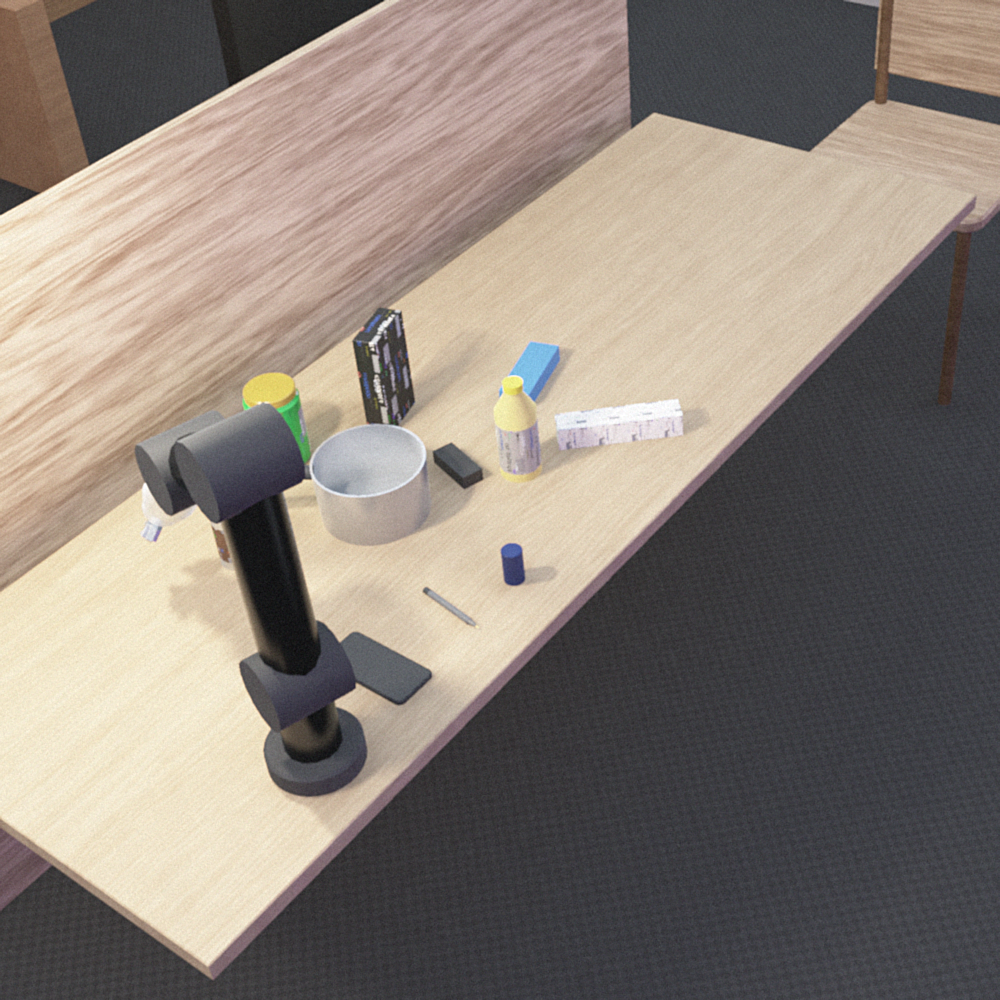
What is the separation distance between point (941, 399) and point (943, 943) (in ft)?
4.545

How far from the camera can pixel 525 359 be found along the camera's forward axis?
254.7cm

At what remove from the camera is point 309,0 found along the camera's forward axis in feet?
11.125

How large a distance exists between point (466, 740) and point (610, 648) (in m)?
0.340

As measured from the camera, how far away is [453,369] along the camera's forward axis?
8.509 ft

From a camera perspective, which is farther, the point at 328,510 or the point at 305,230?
the point at 305,230

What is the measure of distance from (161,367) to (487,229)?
829mm

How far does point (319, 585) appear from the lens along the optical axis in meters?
2.213

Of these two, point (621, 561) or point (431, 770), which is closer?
point (621, 561)

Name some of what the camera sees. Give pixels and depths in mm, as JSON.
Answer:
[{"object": "box", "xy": [619, 424], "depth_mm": 2380}, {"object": "pen", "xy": [449, 607], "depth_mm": 2142}]

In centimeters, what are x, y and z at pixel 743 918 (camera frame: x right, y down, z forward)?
(38.4, 65.9, 245.8)

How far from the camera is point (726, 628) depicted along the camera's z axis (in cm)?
294.9

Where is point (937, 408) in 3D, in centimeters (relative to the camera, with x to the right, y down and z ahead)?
(95.5, -20.0, 340.8)

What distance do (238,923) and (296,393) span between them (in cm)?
87.3

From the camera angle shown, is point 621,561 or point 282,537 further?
point 621,561

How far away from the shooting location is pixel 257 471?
163.6cm

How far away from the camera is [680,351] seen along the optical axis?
2.577 metres

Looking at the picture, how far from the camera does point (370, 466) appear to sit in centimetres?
238.0
